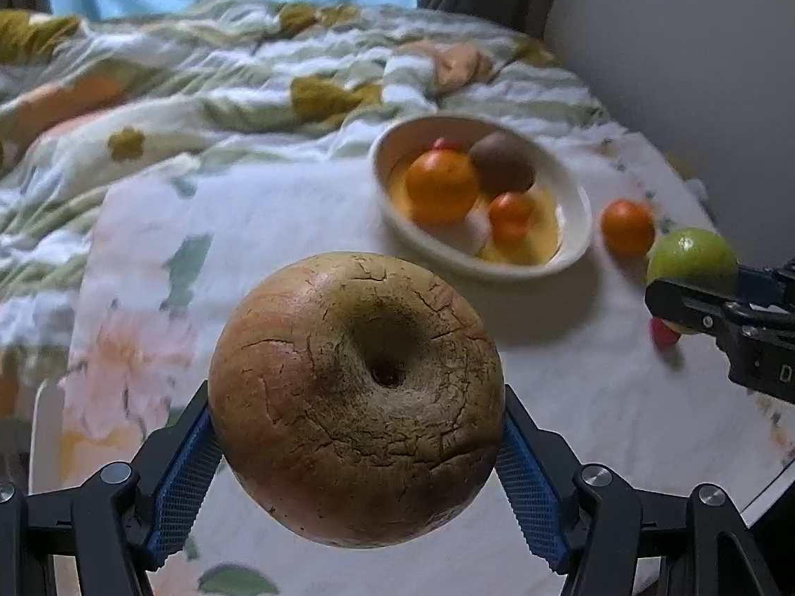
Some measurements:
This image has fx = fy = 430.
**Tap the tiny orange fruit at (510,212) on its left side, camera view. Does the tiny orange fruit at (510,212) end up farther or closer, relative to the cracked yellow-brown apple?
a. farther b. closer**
a. farther

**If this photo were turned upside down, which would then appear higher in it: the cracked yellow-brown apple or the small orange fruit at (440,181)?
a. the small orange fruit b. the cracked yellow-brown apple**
b. the cracked yellow-brown apple

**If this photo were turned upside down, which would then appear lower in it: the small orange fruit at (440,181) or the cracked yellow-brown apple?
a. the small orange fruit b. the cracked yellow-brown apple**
a. the small orange fruit

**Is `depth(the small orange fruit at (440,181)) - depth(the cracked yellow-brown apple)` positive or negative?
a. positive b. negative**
a. positive

